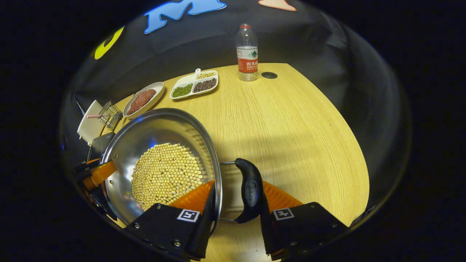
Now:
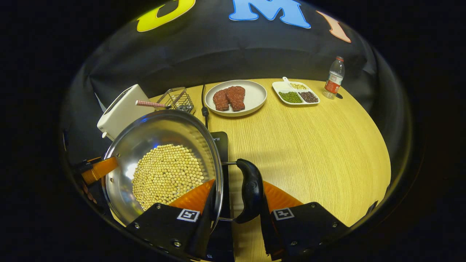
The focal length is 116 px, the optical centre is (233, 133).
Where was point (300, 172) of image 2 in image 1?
[331, 152]
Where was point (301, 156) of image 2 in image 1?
[327, 131]
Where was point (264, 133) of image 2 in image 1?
[273, 103]
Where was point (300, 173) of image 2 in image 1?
[331, 154]
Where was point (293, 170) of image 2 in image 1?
[322, 151]
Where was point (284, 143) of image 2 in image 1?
[302, 115]
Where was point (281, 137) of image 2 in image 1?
[296, 108]
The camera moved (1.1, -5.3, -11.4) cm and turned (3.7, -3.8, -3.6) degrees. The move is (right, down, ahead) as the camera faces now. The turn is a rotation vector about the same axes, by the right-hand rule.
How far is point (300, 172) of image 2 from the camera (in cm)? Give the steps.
Same point in image 1: (331, 152)
Lens distortion: too large to triangulate
Depth by eye ≈ 25.5 cm
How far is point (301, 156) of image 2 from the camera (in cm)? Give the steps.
Same point in image 1: (327, 131)
Lens distortion: too large to triangulate
Depth by eye ≈ 28.3 cm
